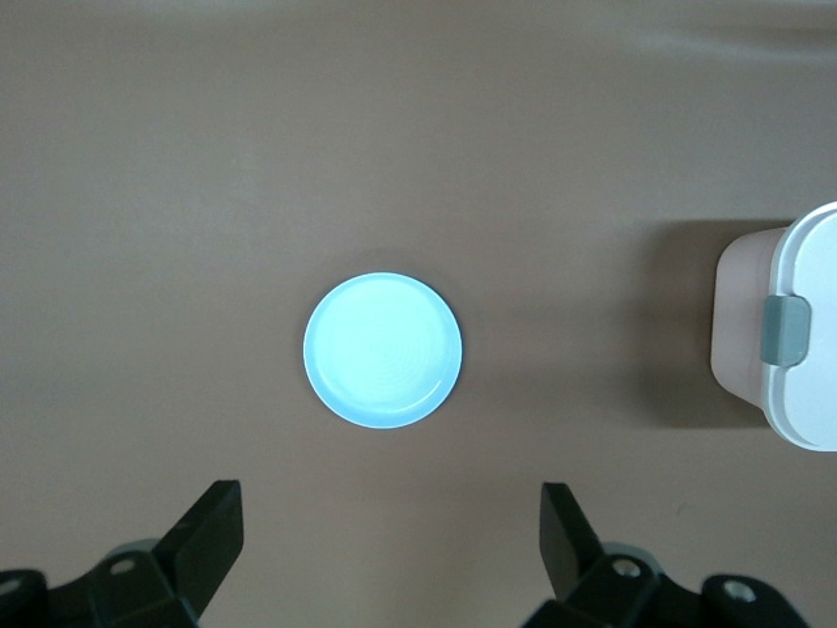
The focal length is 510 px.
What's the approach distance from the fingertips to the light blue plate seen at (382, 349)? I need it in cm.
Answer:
44.6 centimetres
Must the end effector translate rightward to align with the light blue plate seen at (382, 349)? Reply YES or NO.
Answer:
NO
